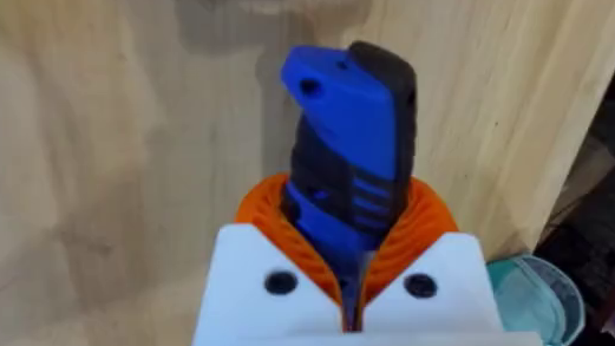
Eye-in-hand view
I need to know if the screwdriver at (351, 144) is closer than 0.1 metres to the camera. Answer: No
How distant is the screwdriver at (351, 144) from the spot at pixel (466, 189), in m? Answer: 0.313 metres
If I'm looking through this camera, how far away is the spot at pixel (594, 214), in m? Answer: 1.893 metres
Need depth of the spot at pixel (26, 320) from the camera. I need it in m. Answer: 0.329 metres
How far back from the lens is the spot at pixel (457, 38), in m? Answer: 0.324 metres
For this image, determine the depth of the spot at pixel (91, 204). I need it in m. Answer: 0.300 metres
